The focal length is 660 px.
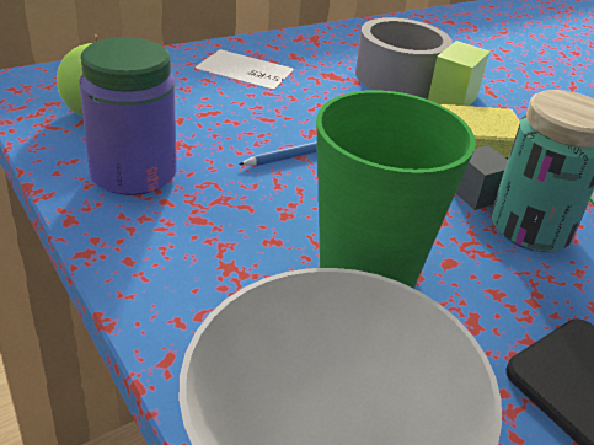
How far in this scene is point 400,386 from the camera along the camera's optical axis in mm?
354

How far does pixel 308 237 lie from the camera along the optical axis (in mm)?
461

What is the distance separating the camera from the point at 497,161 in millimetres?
500

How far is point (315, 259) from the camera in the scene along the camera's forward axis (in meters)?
0.444

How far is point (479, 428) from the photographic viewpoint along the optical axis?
30.5 centimetres

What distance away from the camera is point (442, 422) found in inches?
12.98

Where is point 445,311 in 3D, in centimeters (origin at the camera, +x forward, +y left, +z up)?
(34.5, -7.9, -4.7)

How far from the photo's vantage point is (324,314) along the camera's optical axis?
369mm

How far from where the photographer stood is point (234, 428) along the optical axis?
0.326 meters

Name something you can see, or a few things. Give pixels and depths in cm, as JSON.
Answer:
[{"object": "cup", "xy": [385, 199], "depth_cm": 34.7}, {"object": "jar", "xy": [552, 170], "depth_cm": 42.2}, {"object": "card", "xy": [245, 69], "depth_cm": 66.2}]

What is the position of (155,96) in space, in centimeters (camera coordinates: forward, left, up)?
(43.8, 9.3, 8.4)
